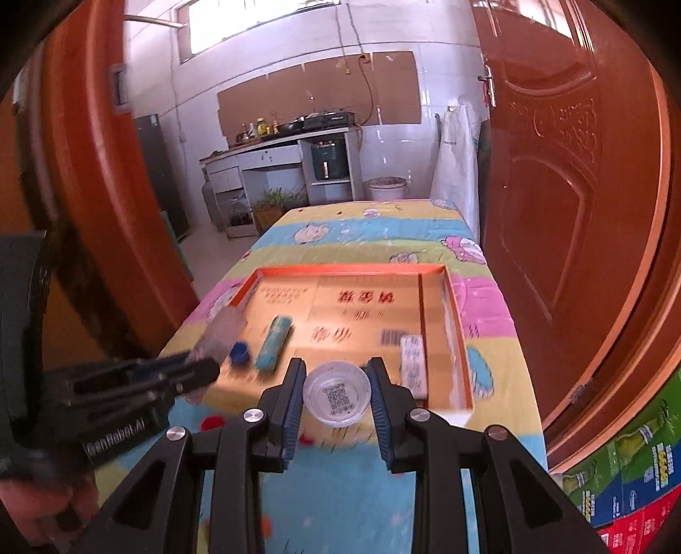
**Find the depth of pixel (431, 329).
(1) 30cm
(2) 10cm
(3) 17cm
(4) 6cm**
(1) 30cm

**Camera-to-pixel (361, 392) range?
(1) 11cm
(2) 5cm
(3) 2cm
(4) 24cm**
(1) 11cm

**Find the distance between pixel (448, 144) and the camera.
(1) 201cm
(2) 122cm**
(2) 122cm

**farther from camera: pixel (425, 435) than pixel (228, 92)?
(1) No
(2) Yes**
(1) No

**Please compute the straight-line distance between pixel (425, 435) and pixel (361, 392).
(1) 8cm
(2) 5cm
(3) 2cm
(4) 3cm**
(2) 5cm

**Tell me the distance between the camera and pixel (414, 451).
(1) 27cm
(2) 3cm
(3) 13cm
(4) 6cm**
(4) 6cm

**Depth reading at pixel (293, 102)?
(1) 1406cm
(2) 345cm
(3) 171cm
(4) 697cm**
(3) 171cm

**What's the spatial distance between pixel (293, 102) and pixel (228, 92)?
(1) 129cm
(2) 69cm**
(2) 69cm

